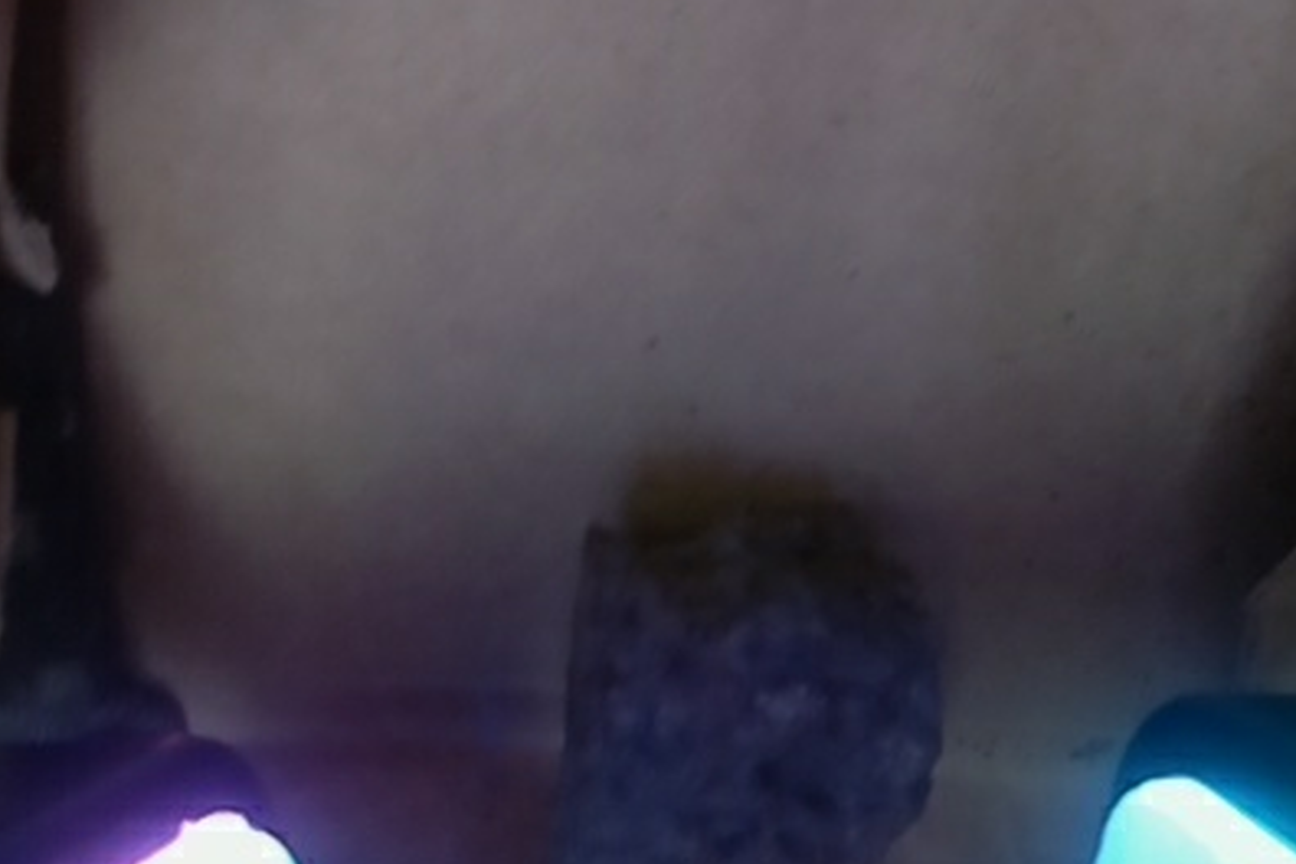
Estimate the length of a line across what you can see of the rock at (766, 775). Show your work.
True size ≈ 2.9 cm
Edge pixels: (565, 757), (926, 790)
Size in the image = √((926 − 565)² + (790 − 757)²) = 363 px
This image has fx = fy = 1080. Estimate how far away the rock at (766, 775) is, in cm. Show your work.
Depth = focal length × true size / size in the image = 1080 × 2.9 / 363 = 8.6 cm
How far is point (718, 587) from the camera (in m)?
0.08
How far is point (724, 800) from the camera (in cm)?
8.2
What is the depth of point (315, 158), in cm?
8.8
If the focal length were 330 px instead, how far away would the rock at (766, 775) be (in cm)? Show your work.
Depth = focal length × true size / size in the image = 330 × 2.9 / 363 = 2.6 cm
